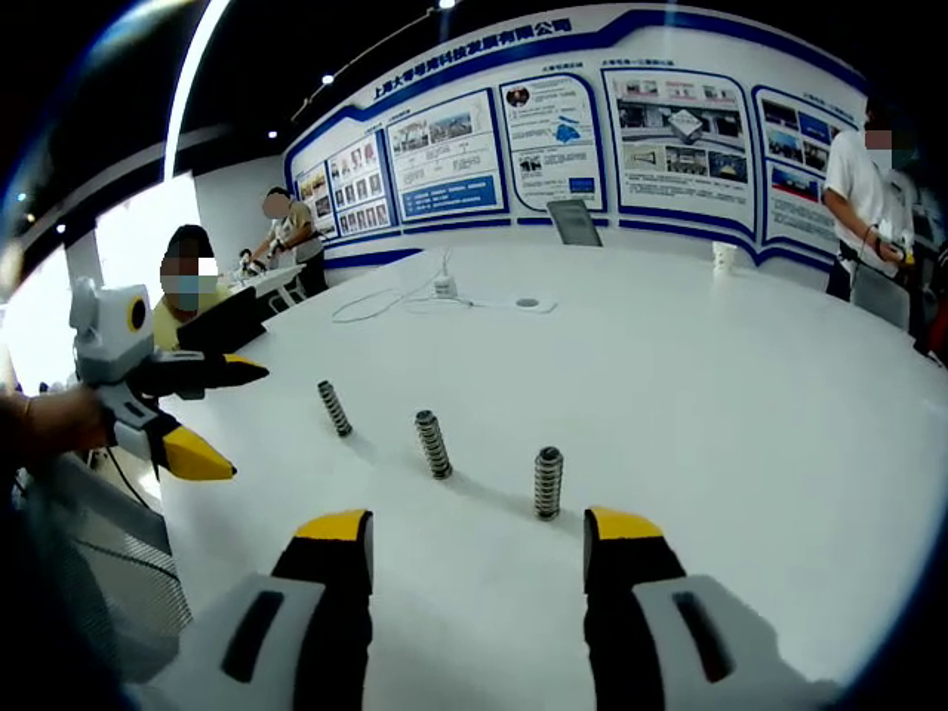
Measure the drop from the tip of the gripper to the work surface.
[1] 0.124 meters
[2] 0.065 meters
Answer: 2
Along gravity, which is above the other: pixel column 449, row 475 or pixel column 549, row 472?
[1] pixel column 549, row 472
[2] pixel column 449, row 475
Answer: 1
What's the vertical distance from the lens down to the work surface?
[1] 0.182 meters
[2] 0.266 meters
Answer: 1
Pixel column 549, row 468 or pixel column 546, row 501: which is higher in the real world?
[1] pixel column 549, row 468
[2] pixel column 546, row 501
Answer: 1
